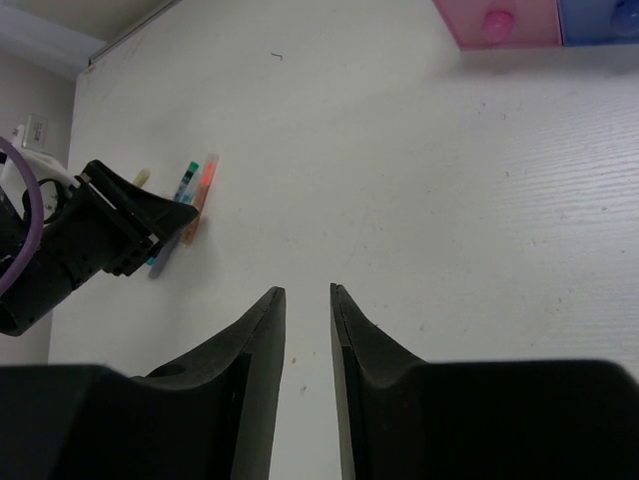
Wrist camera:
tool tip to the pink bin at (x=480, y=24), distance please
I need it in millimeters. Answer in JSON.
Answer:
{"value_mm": 243}
